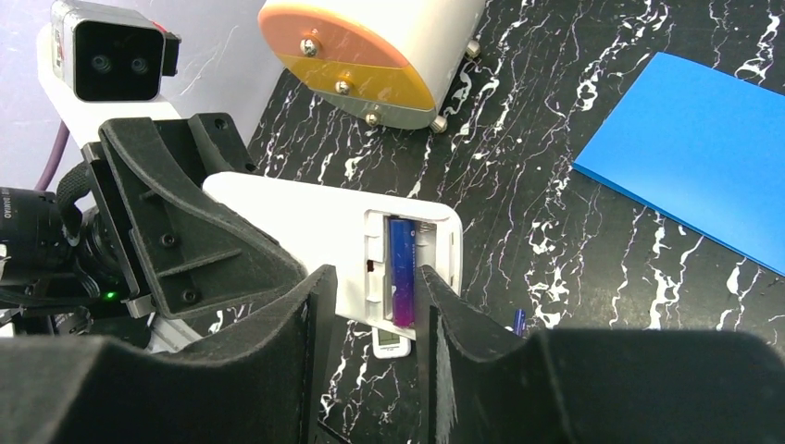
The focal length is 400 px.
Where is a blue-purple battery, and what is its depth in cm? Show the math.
Pixel: (402, 227)
Edges: (402, 219), (402, 326)
Size in pixels = 326 - 219 = 107 px
True size ≈ 4.2 cm
Depth = focal length · true size / size in pixels = 400 · 4.2 / 107 = 15.7 cm
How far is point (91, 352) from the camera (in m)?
0.04
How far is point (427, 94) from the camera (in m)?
0.46
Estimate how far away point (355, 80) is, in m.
0.49
